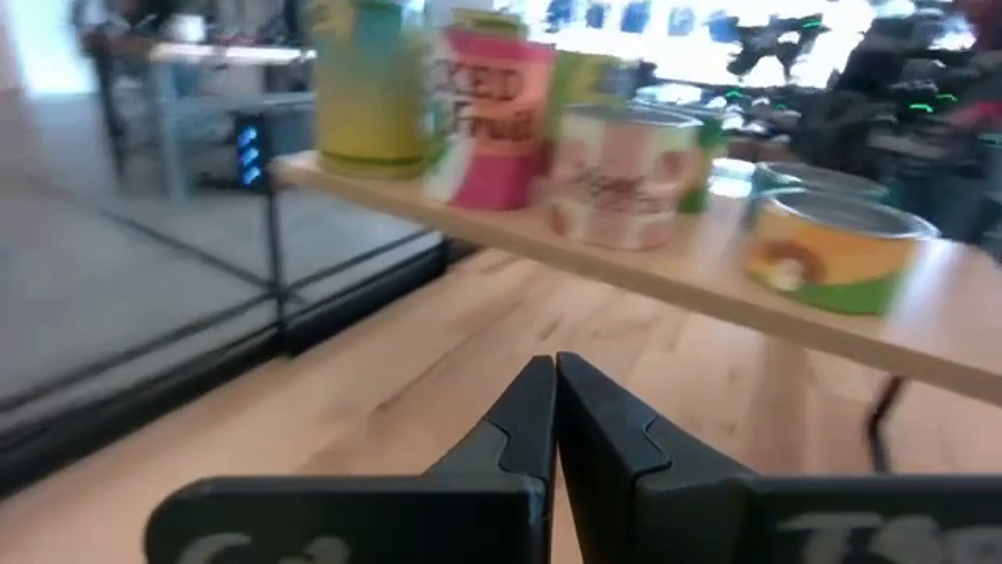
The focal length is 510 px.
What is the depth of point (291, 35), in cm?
359.8
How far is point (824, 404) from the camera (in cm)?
39.4
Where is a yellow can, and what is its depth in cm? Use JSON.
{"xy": [833, 243], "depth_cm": 19.4}
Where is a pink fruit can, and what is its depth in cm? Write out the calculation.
Pixel: (489, 75)
Opposite edges: (469, 207), (496, 35)
Size in the image = √((496 − 469)² + (207 − 35)²) = 174 px
True size ≈ 8.3 cm
Depth = focal length × true size ÷ size in the image = 510 × 8.3 ÷ 174 = 24.3 cm
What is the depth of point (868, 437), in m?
0.364
